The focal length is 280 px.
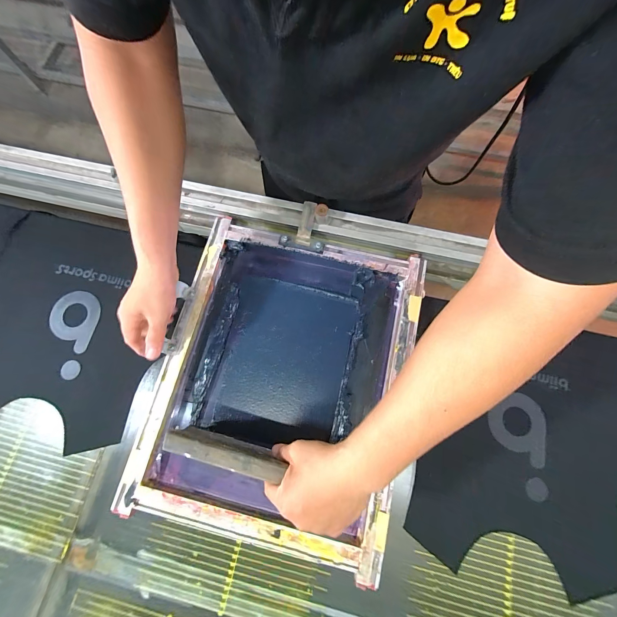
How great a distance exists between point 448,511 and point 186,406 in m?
0.445

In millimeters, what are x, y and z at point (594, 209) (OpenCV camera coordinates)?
(155, -54, 151)

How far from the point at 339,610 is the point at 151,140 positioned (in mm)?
669

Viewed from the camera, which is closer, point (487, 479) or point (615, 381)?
point (487, 479)

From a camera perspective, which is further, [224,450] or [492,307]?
[224,450]

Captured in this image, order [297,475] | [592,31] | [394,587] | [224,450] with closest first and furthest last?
[592,31] → [297,475] → [224,450] → [394,587]

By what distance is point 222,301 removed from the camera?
51.0cm

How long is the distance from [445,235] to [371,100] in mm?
348

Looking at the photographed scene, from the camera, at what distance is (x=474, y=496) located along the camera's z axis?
0.430 meters

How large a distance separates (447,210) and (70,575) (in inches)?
75.52

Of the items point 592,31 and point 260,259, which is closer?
point 592,31

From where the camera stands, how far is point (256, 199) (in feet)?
1.760

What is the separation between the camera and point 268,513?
41.6cm

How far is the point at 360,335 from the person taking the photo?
488 mm

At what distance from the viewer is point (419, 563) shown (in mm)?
409

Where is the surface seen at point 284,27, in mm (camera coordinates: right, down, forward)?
(-17, -200, 198)

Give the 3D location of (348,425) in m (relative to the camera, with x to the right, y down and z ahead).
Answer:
(0.064, 0.188, 0.448)

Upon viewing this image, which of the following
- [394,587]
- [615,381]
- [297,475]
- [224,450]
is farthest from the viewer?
[615,381]

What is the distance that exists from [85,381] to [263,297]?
13.73 inches

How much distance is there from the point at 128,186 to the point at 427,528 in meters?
0.625

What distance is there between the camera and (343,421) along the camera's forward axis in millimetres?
449

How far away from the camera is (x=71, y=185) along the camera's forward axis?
0.583 metres

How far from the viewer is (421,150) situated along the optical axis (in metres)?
0.270
